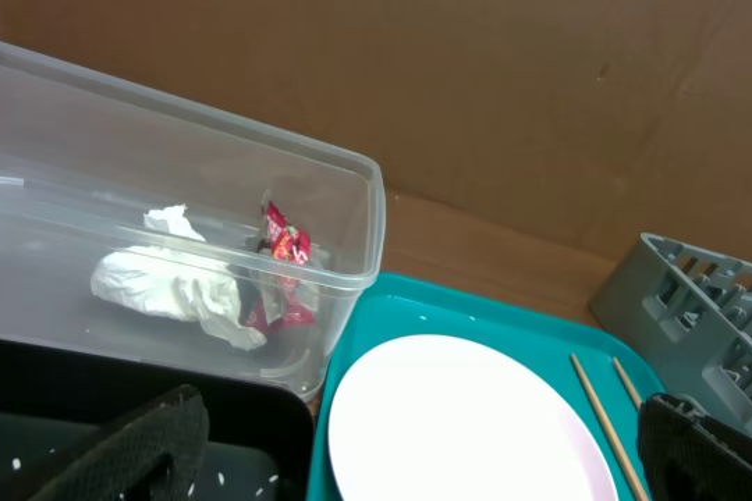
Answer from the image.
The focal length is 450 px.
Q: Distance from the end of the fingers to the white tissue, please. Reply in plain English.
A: Straight-line range from the fingertips to the white tissue: 24.2 centimeters.
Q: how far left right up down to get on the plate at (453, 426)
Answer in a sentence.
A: For a straight-on approach to the plate, shift the end effector 1.9 centimeters right and 16.5 centimeters down.
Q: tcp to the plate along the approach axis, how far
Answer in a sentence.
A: The approach-axis offset between the TCP and the plate is 14.8 centimeters.
